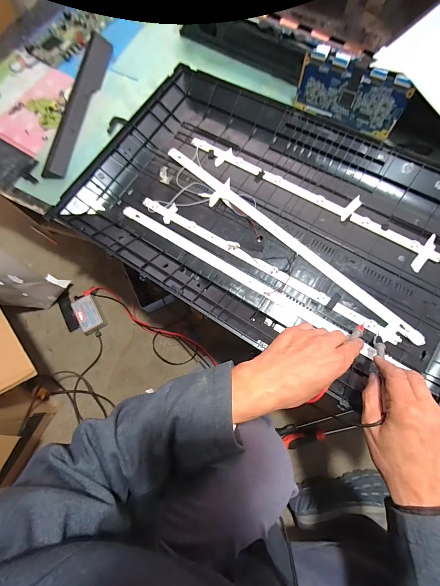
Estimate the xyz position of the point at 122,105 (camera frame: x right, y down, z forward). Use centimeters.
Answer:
(-20.9, -40.3, 58.4)

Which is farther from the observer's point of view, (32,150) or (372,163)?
(32,150)

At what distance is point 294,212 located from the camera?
1.600 ft

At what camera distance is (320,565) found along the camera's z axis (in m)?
0.404

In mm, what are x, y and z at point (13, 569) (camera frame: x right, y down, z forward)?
(-122, 164, 160)

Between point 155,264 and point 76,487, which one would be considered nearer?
point 76,487

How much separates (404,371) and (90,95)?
77.0 centimetres

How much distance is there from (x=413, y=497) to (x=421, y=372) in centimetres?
18.7

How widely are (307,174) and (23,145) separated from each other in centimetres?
58.5

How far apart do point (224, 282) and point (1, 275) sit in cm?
46.6

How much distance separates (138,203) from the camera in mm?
522

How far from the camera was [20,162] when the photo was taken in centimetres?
56.5

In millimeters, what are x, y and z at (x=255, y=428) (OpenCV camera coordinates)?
(38, 146, 292)

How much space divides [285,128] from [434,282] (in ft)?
1.235

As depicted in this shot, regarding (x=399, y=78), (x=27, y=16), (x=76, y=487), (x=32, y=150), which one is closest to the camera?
(x=76, y=487)

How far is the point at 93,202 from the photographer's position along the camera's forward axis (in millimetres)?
512

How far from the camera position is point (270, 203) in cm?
49.6

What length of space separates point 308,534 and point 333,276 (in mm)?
529

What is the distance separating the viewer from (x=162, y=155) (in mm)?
546

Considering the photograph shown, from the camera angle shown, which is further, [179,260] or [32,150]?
[32,150]

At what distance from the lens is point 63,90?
0.609 metres

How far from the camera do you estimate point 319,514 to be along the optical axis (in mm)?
542

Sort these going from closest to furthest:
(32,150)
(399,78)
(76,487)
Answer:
(76,487), (399,78), (32,150)
